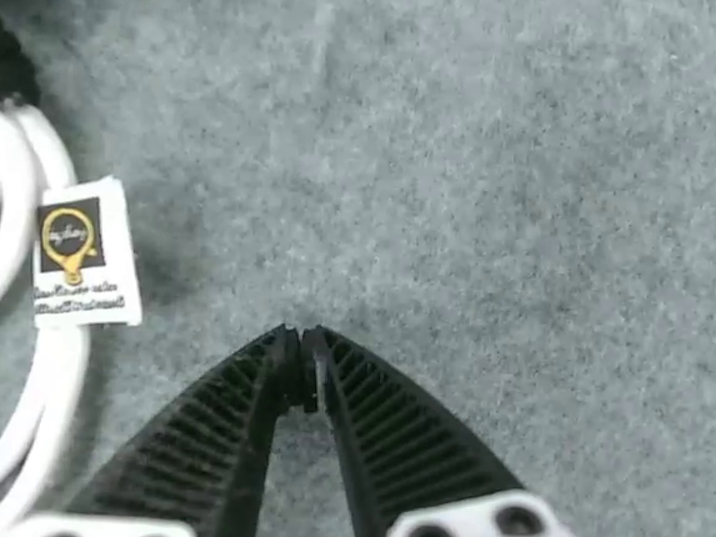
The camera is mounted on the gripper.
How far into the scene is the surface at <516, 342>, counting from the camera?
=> 14.8cm, roughly.
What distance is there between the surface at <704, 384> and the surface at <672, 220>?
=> Somewhere around 4.7cm.
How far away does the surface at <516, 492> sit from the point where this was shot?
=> About 8.2cm.
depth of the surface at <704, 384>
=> 16.3cm or so.
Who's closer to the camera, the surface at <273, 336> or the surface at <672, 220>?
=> Going with the surface at <273, 336>.
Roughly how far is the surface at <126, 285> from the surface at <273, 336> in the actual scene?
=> My estimate is 3.3cm.
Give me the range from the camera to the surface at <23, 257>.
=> I'd estimate 11.7cm.
